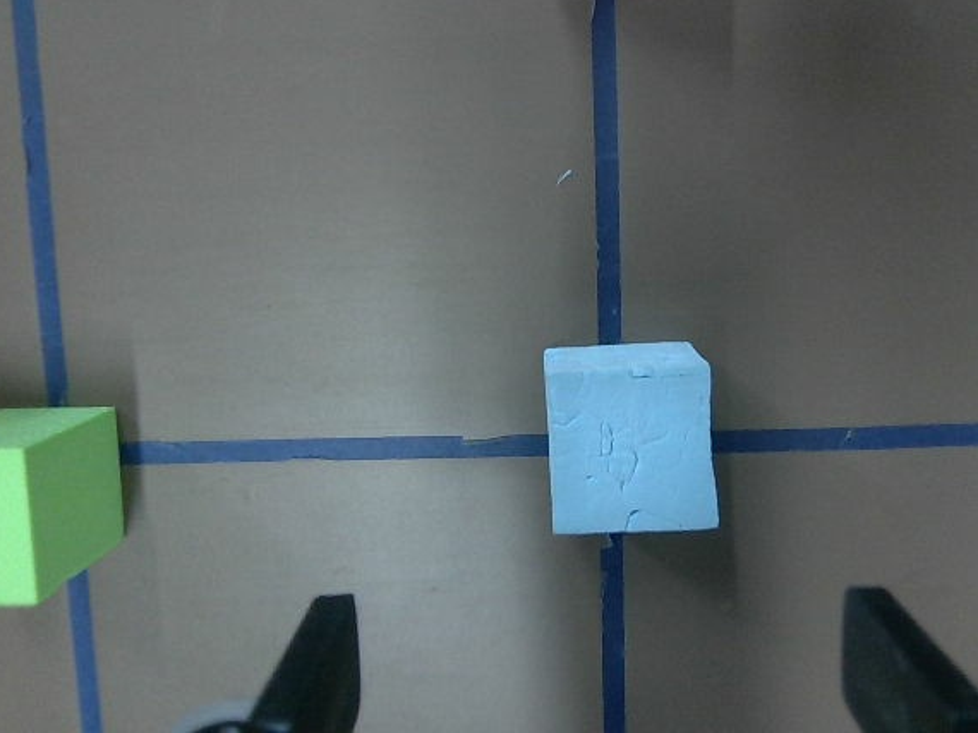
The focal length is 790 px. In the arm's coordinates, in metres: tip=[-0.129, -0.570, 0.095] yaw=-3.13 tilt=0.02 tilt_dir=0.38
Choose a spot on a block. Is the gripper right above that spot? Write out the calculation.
Block: at (628, 405)
Spot straight below the gripper: (576, 452)
Gap right in the image: about 0.018 m
Gap up in the image: about 0.016 m
Image right, in the arm's axes = (cos(yaw), sin(yaw)) = (cos(-3.13), sin(-3.13)) = (-1.000, -0.012)
Image up, in the arm's axes = (-sin(yaw), cos(yaw)) = (0.012, -1.000)
Move = gap right * image right + gap up * image up = 0.018 * (-1.000, -0.012) + 0.016 * (0.012, -1.000) = (-0.018, -0.016) m
Target = tip + move = (-0.129, -0.570) + (-0.018, -0.016) = (-0.147, -0.586) m
Length of the move = sqrt((-0.018)^2 + (-0.016)^2) = 0.024 m
Lined up (within 0.02 m)? 0.024 >= 0.02, so no
